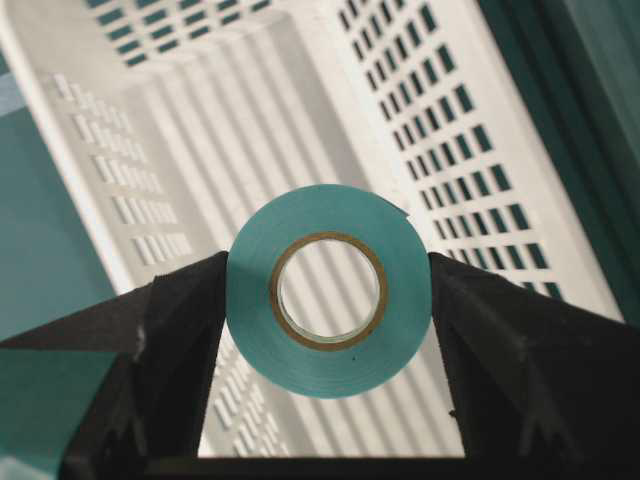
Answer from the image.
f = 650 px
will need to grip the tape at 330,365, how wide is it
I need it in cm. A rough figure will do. The tape at 330,365: about 5 centimeters.
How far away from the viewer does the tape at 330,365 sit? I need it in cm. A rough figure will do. About 16 centimeters.
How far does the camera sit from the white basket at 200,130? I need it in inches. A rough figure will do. About 13 inches from the camera.
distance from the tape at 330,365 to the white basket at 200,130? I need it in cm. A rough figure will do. ~19 centimeters
